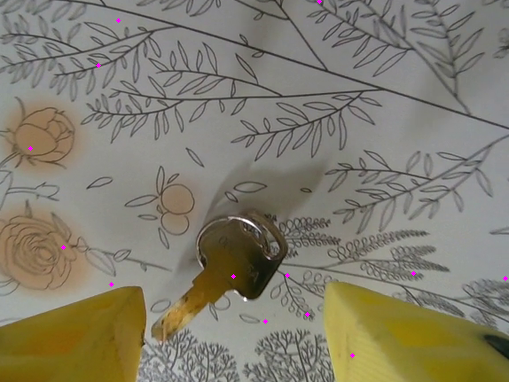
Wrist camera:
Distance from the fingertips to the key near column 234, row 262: 12 mm.
